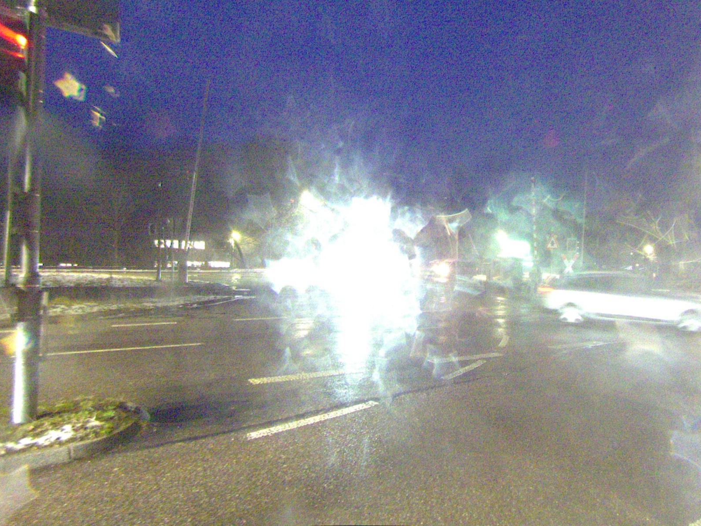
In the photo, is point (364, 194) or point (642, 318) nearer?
point (642, 318)

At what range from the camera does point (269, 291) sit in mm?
20534

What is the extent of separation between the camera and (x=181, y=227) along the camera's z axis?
1008 inches

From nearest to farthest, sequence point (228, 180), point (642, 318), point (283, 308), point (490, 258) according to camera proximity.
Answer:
1. point (642, 318)
2. point (283, 308)
3. point (490, 258)
4. point (228, 180)

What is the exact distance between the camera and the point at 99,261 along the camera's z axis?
45033 millimetres

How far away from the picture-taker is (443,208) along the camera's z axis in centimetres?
6789

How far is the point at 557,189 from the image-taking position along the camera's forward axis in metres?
20.5

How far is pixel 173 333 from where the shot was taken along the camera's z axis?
9234 mm

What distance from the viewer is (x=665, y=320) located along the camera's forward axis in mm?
10763

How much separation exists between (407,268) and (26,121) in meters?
48.2

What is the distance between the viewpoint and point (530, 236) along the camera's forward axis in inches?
842

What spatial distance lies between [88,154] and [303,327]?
42186mm

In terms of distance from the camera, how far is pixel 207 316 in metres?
12.1

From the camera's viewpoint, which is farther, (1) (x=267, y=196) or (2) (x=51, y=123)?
(1) (x=267, y=196)

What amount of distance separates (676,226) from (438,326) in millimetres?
35118

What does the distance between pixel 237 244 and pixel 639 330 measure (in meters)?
51.9

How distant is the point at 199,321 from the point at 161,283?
13784 millimetres

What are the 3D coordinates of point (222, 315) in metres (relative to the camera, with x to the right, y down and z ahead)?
(-3.52, 1.40, 11.95)

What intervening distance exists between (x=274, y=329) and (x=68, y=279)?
61.7 feet

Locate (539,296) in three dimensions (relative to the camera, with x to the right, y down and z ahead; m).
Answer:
(5.55, 0.94, 12.50)

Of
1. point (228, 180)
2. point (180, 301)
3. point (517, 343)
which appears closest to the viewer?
point (517, 343)

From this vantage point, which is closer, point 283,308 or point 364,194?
point 283,308

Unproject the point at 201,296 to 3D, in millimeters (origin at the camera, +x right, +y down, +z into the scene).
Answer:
(-5528, 1207, 16156)
